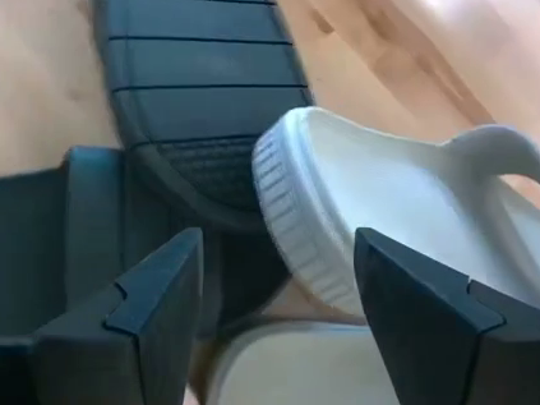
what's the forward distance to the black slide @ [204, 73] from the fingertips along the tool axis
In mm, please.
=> about 90 mm
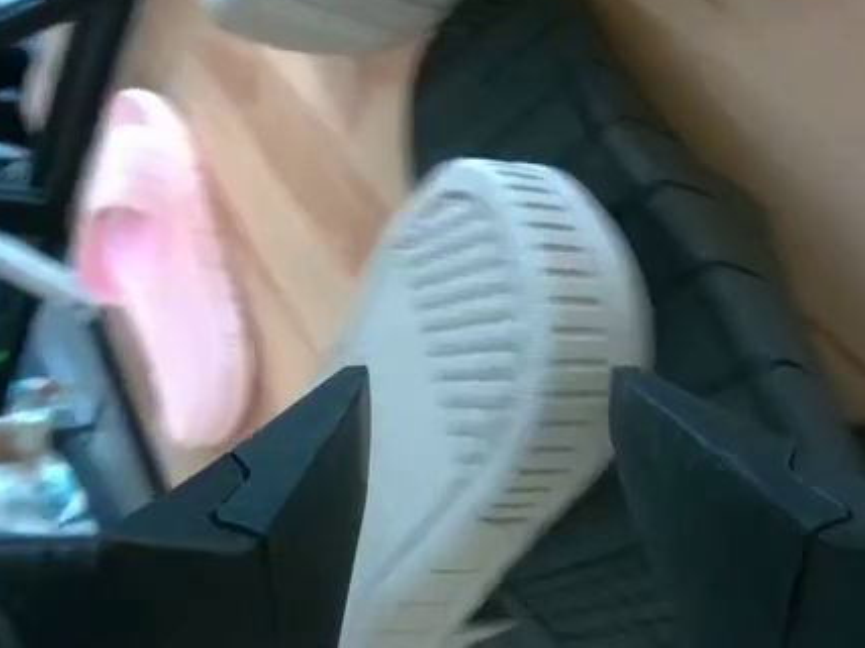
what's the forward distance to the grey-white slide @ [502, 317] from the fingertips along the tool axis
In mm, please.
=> about 29 mm
